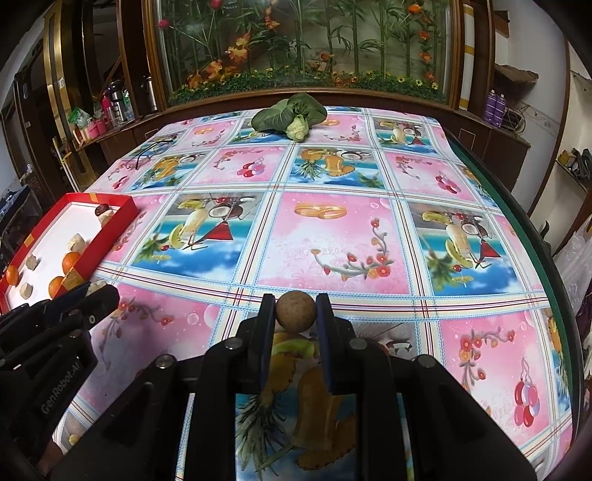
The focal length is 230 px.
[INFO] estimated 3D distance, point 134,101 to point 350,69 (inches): 55.8
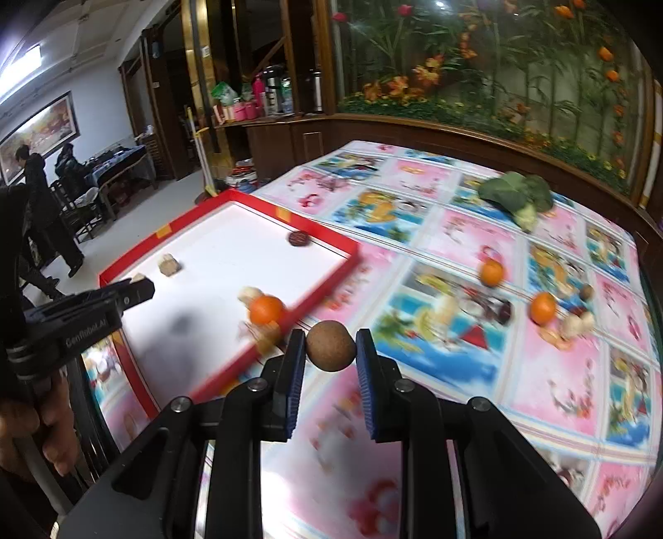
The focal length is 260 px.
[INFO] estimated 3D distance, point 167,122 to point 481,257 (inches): 155.4
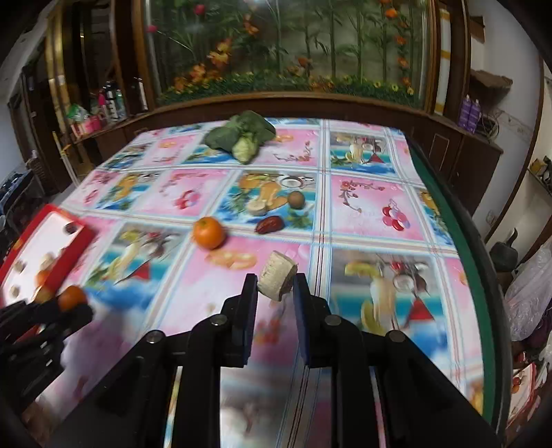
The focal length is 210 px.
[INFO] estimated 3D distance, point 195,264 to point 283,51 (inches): 49.1
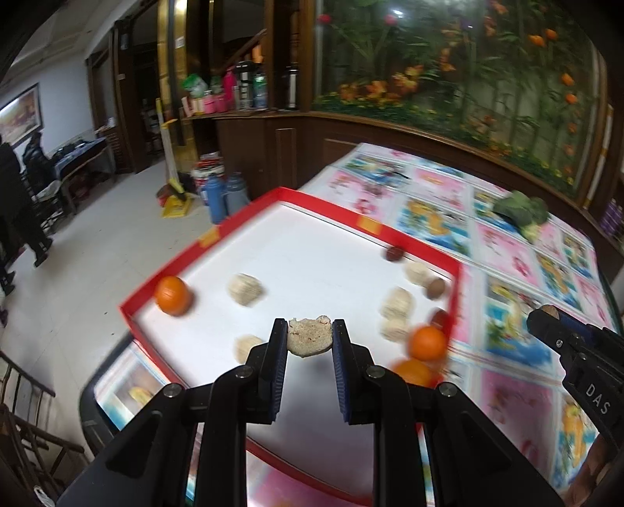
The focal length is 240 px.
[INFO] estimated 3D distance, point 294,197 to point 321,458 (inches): 12.0
